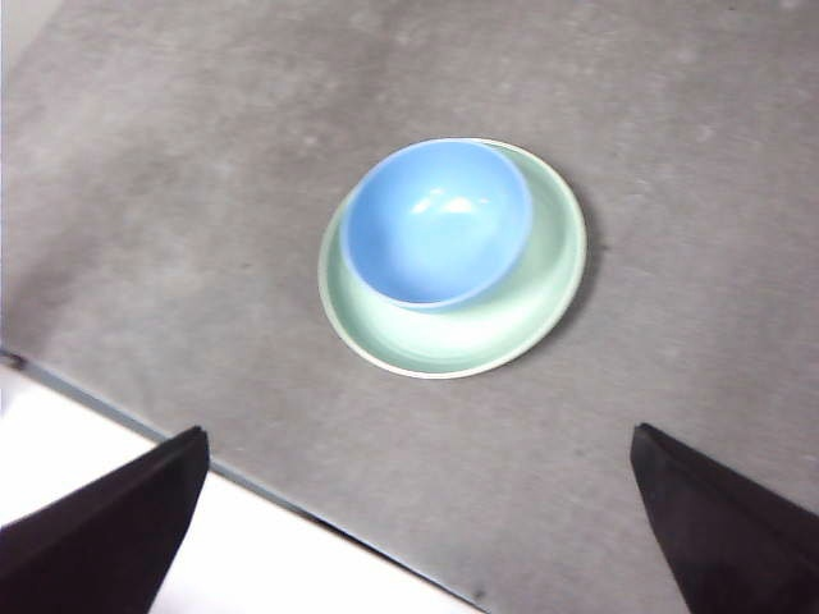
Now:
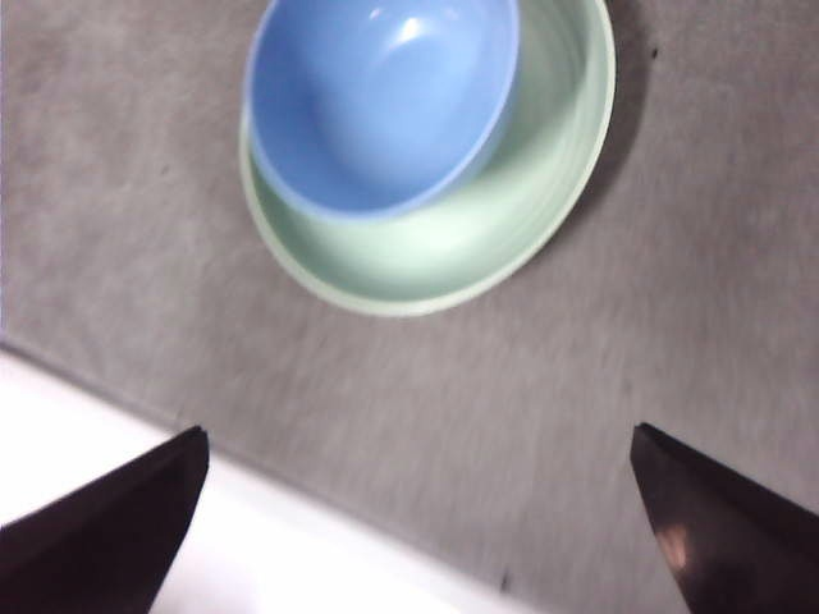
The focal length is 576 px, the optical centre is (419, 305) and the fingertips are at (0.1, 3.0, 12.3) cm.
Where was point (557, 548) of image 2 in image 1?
[522, 570]
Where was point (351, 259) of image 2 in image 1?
[385, 339]
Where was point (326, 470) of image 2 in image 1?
[339, 500]
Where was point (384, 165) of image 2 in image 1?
[423, 281]
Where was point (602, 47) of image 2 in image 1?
[575, 237]
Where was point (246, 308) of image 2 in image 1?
[294, 371]
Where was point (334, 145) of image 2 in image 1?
[389, 263]
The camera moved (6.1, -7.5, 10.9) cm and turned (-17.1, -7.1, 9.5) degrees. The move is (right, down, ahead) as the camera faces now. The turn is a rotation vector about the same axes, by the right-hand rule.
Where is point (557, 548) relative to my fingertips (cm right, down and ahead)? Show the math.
In image 1: (522, 570)
Lens distortion: small
Corrected for the turn = (522, 570) rotated by (17.1, 7.1, -9.5) degrees = (613, 363)
Disparity in y = 363 - 548 = -185 px
Pixels from centre = 363 - 305 = 58 px
Depth = (focal length · move down - pixels from centre · move ahead) / disparity = (576 · (-7.5) - 58 · 10.9) / (-185) = (-4320 - 632.2) / (-185) = -4952.2 / (-185) = 26.8 cm
Right of the camera = (x - centre x) · depth / focal length = (557 - 419) · 26.8 / 576 = 6.4 cm
Down from the camera = (y - centre y) · depth / focal length = (548 - 305) · 26.8 / 576 = 11.3 cm
From the fingertips = (right, down, depth) - fingertips = (6.4, 11.3, 26.8) - (0.1, 3.0, 12.3) = (6.3, 8.3, 14.5) cm
Between the fingers? no
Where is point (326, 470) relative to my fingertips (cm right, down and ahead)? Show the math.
In image 1: (339, 500)
Lens distortion: small
Corrected for the turn = (339, 500) rotated by (17.1, 7.1, -9.5) degrees = (431, 325)
Disparity in y = 325 - 470 = -145 px
Pixels from centre = 325 - 305 = 20 px
Depth = (focal length · move down - pixels from centre · move ahead) / disparity = (576 · (-7.5) - 20 · 10.9) / (-145) = (-4320 - 218) / (-145) = -4538 / (-145) = 31.3 cm
Right of the camera = (x - centre x) · depth / focal length = (326 - 419) · 31.3 / 576 = -5.1 cm
Down from the camera = (y - centre y) · depth / focal length = (470 - 305) · 31.3 / 576 = 9.0 cm
From the fingertips = (right, down, depth) - fingertips = (-5.1, 9.0, 31.3) - (0.1, 3.0, 12.3) = (-5.2, 6.0, 19.0) cm
Between the fingers? no
